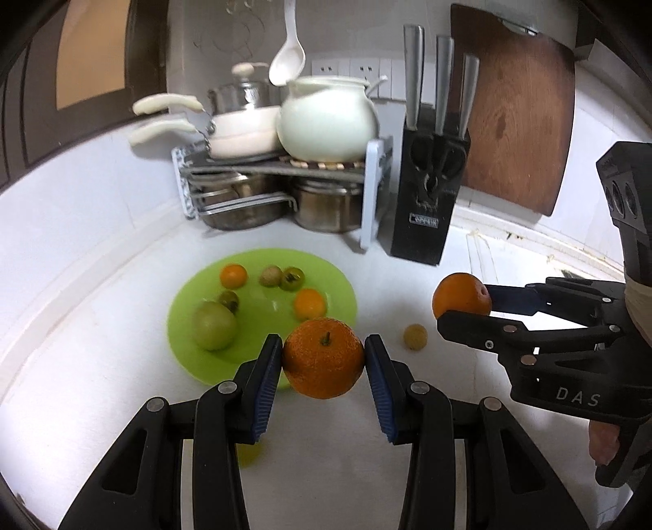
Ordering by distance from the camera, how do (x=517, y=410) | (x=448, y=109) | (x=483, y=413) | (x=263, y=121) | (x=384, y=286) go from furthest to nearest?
(x=263, y=121) → (x=384, y=286) → (x=448, y=109) → (x=517, y=410) → (x=483, y=413)

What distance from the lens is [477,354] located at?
9.25 inches

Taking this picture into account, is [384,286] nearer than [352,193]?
Yes

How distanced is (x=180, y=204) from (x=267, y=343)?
0.50m

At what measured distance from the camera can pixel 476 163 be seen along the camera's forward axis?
371 millimetres

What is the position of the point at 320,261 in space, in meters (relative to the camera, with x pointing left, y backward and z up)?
(0.004, -0.335, 0.020)

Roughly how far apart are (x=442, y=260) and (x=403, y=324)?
0.549ft

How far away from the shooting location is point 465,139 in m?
0.23

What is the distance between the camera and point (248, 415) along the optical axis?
6.8 cm

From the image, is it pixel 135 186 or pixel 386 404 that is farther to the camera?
pixel 135 186

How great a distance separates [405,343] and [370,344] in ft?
0.53

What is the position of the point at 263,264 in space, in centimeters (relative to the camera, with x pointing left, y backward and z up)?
(8.4, -34.4, 1.7)

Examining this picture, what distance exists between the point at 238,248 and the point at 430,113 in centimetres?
35.3

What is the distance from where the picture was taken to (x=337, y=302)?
28.4 cm

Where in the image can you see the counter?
(102,285)

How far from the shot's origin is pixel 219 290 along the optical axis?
0.31 metres

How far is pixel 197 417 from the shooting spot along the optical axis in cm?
6.0

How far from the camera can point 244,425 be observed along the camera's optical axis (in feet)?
0.21
